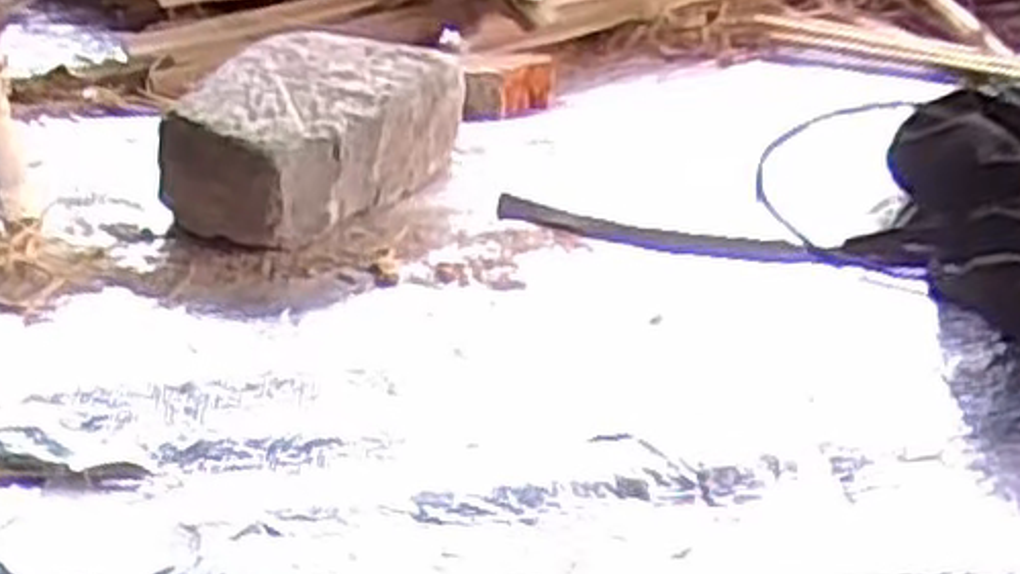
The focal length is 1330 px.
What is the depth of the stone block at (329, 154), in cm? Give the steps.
Edge pixels: (159, 140), (456, 140)
Physical size ≈ 23.0 cm
Apparent size = 456 - 159 = 297 px
Depth = focal length * physical size / apparent size = 1330 * 23.0 / 297 = 103.0 cm
